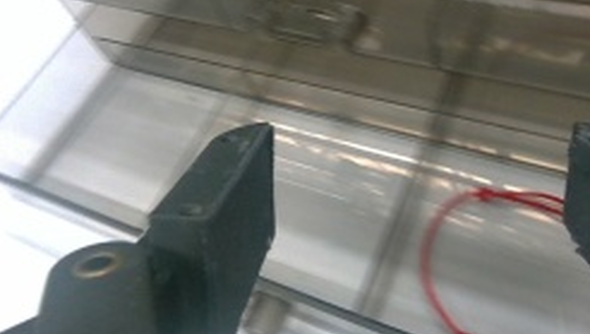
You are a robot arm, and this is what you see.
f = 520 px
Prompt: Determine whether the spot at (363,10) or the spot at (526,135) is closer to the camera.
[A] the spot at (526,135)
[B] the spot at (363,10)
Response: B

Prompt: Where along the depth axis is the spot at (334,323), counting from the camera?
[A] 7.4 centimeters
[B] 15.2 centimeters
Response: B

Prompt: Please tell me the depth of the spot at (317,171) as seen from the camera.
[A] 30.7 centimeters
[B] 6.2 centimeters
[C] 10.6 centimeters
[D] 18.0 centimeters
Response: D

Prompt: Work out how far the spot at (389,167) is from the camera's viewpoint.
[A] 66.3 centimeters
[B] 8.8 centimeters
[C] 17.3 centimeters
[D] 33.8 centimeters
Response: C

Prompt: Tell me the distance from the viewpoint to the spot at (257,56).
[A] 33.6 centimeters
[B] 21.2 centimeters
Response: B

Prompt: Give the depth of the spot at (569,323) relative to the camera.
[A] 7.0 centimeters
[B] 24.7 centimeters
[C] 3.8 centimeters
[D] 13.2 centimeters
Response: D

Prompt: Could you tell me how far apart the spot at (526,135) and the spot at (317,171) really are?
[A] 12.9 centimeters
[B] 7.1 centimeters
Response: B

